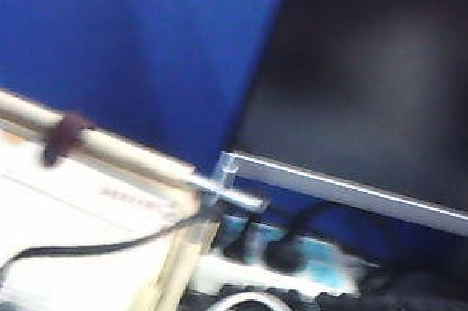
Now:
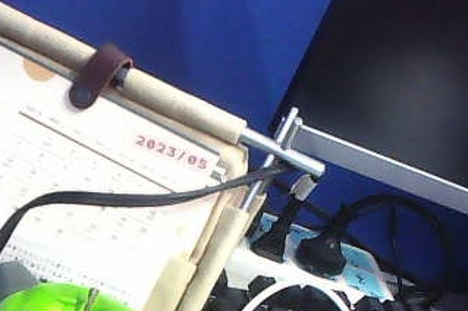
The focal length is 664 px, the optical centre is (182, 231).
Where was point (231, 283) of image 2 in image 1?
[202, 290]
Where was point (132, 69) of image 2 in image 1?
[93, 131]
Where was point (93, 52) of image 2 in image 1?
[58, 119]
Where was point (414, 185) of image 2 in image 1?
[354, 199]
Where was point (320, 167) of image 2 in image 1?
[257, 203]
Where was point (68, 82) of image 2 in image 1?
[39, 146]
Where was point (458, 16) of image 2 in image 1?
[370, 56]
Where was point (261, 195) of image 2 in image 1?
[215, 224]
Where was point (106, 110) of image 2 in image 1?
[73, 168]
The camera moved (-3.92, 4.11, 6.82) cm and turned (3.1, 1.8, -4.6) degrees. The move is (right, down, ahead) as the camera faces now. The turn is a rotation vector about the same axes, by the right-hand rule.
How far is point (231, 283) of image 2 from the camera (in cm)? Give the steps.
Match in image 1: (202, 290)
Lens distortion: small
Without the rotation = (202, 290) rotated by (-3.1, -1.8, 4.6) degrees = (175, 327)
Disparity in x = 175 - 231 = -56 px
Pixels from centre = 175 - 182 = -7 px
Depth = (focal length * move right - pixels from centre * move ahead) / disparity = (664 * (-3.92) - (-7) * 6.82) / (-56) = (-2602.88 - (-47.74)) / (-56) = -2555.14 / (-56) = 45.6 cm
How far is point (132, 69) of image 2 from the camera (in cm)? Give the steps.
Match in image 1: (93, 131)
Lens distortion: small
Without the rotation = (93, 131) rotated by (-3.1, -1.8, 4.6) degrees = (79, 159)
Disparity in y = 159 - 69 = 90 px
Pixels from centre = 159 - 231 = -72 px
Depth = (focal length * move down - pixels from centre * move ahead) / disparity = (664 * 4.11 - (-72) * 6.82) / 90 = (2729.04 - (-491.04)) / 90 = 3220.08 / 90 = 35.8 cm
